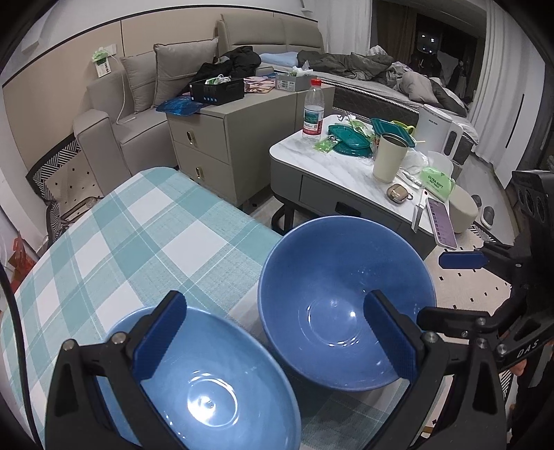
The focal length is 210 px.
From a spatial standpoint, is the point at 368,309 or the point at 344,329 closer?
the point at 368,309

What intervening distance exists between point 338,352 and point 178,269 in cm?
22.2

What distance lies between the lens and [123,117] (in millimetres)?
1041

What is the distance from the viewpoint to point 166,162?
1029 mm

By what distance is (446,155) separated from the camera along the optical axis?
60.9 centimetres

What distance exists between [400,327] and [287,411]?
0.297 feet

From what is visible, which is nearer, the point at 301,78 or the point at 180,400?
the point at 180,400

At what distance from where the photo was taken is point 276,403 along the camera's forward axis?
0.113 metres

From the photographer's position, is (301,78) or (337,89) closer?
(301,78)

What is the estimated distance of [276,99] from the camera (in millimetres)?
638

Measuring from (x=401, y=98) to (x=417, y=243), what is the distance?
1.102m

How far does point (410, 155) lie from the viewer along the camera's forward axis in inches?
21.33

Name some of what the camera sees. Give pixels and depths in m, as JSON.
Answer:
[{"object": "checked bench", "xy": [114, 242], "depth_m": 0.288}, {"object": "lighter bowl", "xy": [208, 384], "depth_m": 0.155}]

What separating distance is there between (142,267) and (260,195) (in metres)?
0.790

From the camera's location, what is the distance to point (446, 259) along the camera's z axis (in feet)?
0.558

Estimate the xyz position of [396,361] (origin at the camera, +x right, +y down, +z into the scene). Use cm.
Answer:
(5.2, 5.6, 6.8)

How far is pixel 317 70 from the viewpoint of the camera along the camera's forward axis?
1.406m

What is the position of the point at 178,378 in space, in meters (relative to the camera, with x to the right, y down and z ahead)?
(-0.093, 0.141, 0.150)
